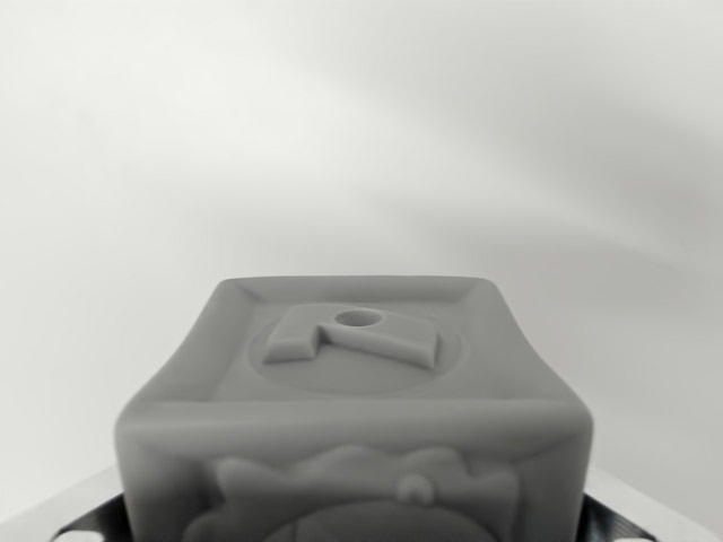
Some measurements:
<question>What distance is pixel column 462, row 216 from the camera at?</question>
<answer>Approx. 217 millimetres</answer>
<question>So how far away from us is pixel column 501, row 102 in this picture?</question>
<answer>Approx. 206 millimetres</answer>
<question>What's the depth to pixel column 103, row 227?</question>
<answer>Approx. 220 millimetres</answer>
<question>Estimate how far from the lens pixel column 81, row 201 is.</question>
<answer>Approx. 217 millimetres</answer>
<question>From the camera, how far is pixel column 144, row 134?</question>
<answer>Approx. 210 millimetres</answer>
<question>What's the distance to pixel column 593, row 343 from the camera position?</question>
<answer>Approx. 232 millimetres</answer>
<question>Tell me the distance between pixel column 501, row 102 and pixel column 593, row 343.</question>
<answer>Approx. 103 millimetres</answer>
